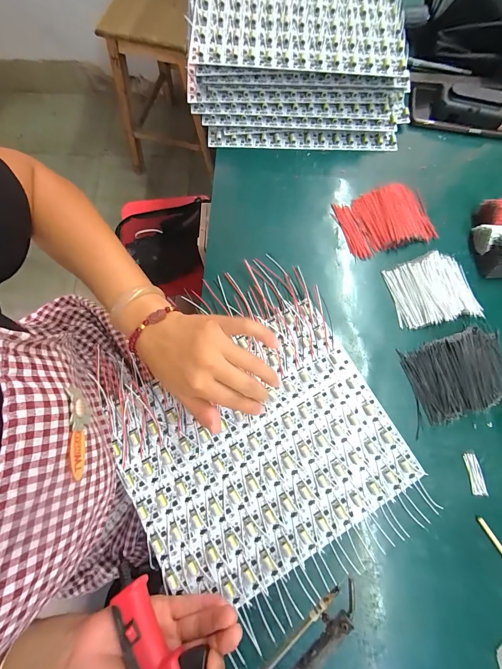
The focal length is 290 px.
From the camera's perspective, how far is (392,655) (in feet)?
0.942

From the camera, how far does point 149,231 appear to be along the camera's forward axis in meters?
0.685

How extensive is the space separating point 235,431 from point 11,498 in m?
0.198

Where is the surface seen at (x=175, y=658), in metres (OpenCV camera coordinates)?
(-0.061, 0.263, 0.237)

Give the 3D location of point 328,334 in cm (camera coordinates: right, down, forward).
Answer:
(9.7, 0.0, 36.8)

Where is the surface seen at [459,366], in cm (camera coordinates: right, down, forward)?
(25.0, 3.9, 35.0)

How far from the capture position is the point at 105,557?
15.63 inches

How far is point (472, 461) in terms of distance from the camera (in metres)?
0.332

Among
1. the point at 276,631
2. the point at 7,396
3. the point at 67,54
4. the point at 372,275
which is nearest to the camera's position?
the point at 7,396

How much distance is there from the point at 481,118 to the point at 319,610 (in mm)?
659

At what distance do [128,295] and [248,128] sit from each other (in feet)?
1.063

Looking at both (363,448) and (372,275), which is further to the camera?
(372,275)

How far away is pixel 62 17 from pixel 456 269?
1.682 meters

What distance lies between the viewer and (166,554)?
0.300 metres

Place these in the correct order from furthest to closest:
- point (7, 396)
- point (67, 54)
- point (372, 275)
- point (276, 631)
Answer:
point (67, 54) → point (372, 275) → point (276, 631) → point (7, 396)

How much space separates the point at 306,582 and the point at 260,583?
0.047m

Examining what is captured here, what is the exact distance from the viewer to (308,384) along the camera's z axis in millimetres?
350

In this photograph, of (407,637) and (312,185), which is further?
(312,185)

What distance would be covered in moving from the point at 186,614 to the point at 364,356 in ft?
1.055

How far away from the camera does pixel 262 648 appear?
0.277 metres

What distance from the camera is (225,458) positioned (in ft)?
1.065

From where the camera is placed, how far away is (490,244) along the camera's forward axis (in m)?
0.384

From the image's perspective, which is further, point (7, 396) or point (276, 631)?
point (276, 631)
